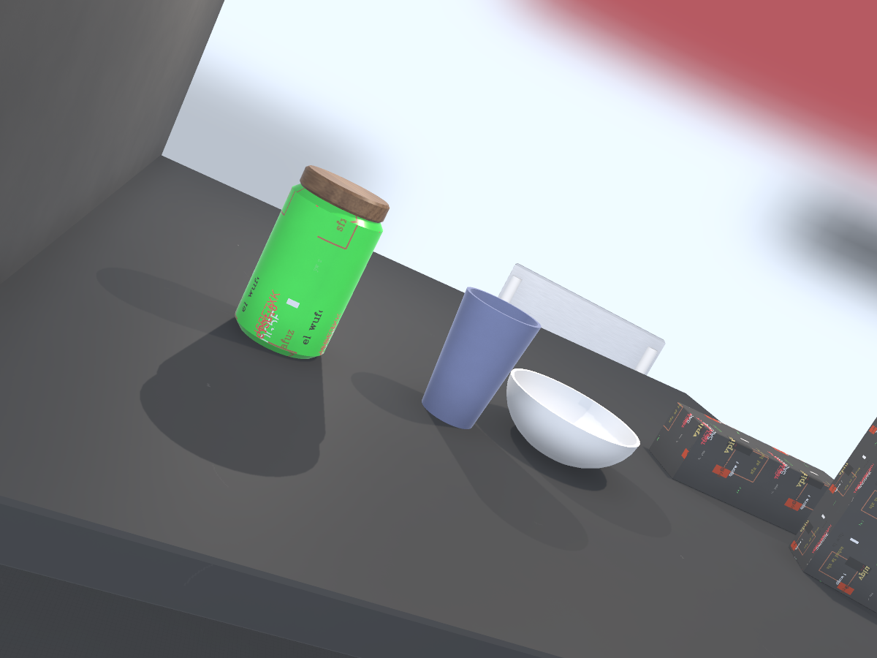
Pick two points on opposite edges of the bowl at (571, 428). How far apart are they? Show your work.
Actual span ≈ 11.4 cm
Opposite edges: (506, 391), (624, 459)
Span in pixels = √((624 − 506)² + (459 − 391)²) = 136 px
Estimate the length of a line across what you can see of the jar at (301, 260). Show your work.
Actual span ≈ 7.4 cm
Opposite edges: (266, 243), (355, 287)
Span in pixels = √((355 − 266)² + (287 − 243)²) = 99 px
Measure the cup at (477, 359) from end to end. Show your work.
Actual span ≈ 11.7 cm
Opposite edges: (446, 423), (506, 302)
Span in pixels = √((506 − 446)² + (423 − 302)²) = 135 px
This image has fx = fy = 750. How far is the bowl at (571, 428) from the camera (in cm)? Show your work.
Depth = focal length × actual span ÷ span in pixels = 750 × 11.4 ÷ 136 = 62.9 cm
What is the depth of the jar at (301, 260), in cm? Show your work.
Depth = focal length × actual span ÷ span in pixels = 750 × 7.4 ÷ 99 = 56.1 cm
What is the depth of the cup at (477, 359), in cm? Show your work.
Depth = focal length × actual span ÷ span in pixels = 750 × 11.7 ÷ 135 = 65.0 cm
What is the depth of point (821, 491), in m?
0.811
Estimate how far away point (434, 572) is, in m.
0.392
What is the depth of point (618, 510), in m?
0.618
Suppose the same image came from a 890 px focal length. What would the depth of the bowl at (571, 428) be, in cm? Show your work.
Depth = focal length × actual span ÷ span in pixels = 890 × 11.4 ÷ 136 = 74.6 cm
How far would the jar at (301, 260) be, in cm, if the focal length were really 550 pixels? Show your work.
Depth = focal length × actual span ÷ span in pixels = 550 × 7.4 ÷ 99 = 41.1 cm
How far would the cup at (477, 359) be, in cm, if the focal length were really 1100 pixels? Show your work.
Depth = focal length × actual span ÷ span in pixels = 1100 × 11.7 ÷ 135 = 95.3 cm
